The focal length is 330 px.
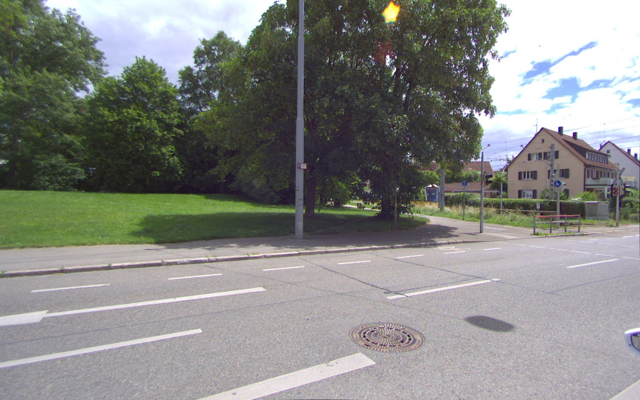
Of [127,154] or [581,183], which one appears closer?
[127,154]

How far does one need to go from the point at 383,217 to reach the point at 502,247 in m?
8.46

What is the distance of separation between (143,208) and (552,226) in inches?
965

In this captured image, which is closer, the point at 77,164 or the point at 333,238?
the point at 333,238

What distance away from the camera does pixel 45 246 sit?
8.86m

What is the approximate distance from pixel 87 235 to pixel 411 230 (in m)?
12.7

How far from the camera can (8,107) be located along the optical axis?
107 feet

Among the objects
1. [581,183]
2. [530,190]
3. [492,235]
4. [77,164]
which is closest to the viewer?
[492,235]

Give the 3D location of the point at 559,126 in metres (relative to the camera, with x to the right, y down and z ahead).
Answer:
(38.49, -11.86, 53.35)

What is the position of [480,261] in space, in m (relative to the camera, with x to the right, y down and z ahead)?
(4.02, 1.44, 8.34)

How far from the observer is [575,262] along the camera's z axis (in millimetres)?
8567

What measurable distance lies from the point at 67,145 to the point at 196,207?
30.7 meters

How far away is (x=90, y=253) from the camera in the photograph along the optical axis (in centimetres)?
812

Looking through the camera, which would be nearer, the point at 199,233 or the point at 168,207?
the point at 199,233

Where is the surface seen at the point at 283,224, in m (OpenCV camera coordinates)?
(-1.79, 0.99, 15.04)

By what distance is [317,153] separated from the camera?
16.3 meters

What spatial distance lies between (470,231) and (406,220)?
3.74 meters

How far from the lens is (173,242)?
10.4 metres

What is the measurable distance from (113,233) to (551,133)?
58.8 metres

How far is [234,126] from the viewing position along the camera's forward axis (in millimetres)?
14470

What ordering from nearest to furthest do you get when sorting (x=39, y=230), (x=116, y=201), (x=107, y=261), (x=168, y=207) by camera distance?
1. (x=107, y=261)
2. (x=39, y=230)
3. (x=168, y=207)
4. (x=116, y=201)

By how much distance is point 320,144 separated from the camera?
1536cm

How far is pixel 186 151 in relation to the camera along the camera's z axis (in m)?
36.8
